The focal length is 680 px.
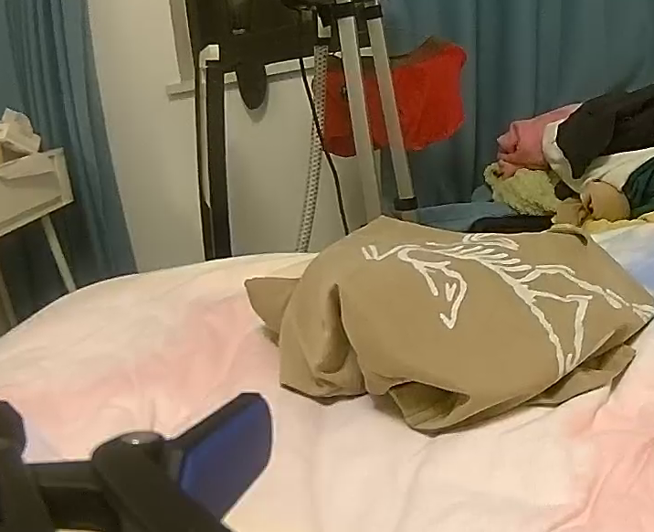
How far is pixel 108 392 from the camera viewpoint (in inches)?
22.22

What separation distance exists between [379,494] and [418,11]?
1.290 meters

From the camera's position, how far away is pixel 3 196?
165.8 cm

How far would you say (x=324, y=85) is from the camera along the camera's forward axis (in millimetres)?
1230

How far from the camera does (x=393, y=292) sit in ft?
1.417

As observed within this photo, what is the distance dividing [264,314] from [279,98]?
1286 millimetres

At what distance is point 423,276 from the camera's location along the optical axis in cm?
44.4

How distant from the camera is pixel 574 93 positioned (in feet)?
4.562

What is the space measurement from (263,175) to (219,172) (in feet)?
1.661

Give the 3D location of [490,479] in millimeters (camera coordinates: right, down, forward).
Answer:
(87, 120, 358)

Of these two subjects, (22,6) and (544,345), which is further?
(22,6)

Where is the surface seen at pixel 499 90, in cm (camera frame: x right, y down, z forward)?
(37.8, -39.4, 145.4)

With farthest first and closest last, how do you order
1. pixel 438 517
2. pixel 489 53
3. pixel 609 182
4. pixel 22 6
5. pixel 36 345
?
1. pixel 22 6
2. pixel 489 53
3. pixel 609 182
4. pixel 36 345
5. pixel 438 517

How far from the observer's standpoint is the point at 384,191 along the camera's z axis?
133.6 centimetres

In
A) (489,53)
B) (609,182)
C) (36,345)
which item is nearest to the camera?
(36,345)

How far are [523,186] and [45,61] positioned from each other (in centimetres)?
144.1

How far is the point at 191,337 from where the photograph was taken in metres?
0.619

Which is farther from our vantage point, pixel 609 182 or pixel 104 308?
pixel 609 182

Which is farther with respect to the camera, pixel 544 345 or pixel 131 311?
pixel 131 311

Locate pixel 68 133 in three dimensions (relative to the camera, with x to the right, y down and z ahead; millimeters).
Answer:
(-803, -389, 1945)

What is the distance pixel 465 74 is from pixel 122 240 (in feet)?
3.874

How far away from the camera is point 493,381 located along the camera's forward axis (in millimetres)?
388

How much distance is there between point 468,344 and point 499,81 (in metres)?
1.183
